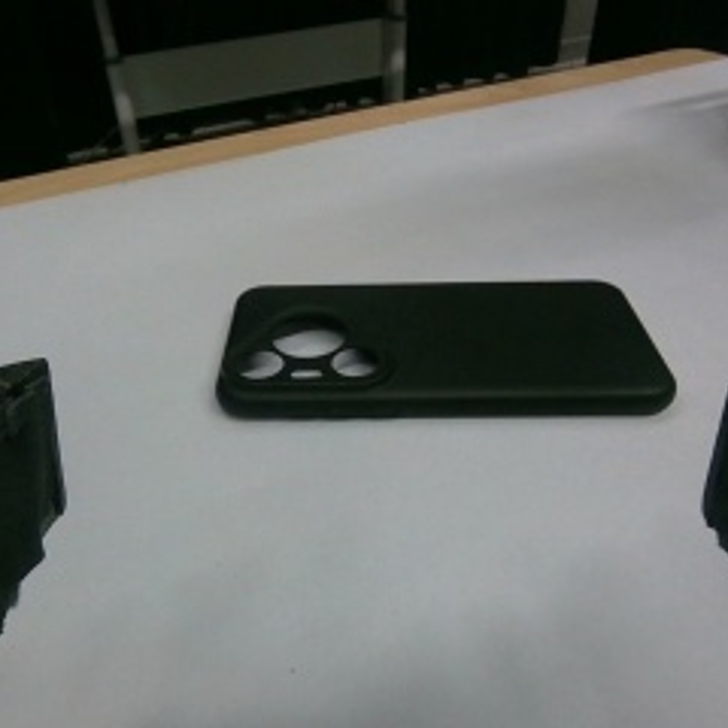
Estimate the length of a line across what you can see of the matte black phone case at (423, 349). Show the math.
Physical span ~ 16.0 cm
Edge pixels: (225, 352), (653, 347)
Span in the image = sqrt((653 - 225)**2 + (352 - 347)**2) = 428 px
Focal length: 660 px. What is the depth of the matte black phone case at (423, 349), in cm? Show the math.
Distance = focal length * physical span / span in the image = 660 * 16.0 / 428 = 24.7 cm
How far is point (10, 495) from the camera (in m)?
0.078
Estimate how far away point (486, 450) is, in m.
0.223
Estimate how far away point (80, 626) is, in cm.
17.8
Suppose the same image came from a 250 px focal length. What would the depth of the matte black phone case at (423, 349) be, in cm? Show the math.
Distance = focal length * physical span / span in the image = 250 * 16.0 / 428 = 9.3 cm
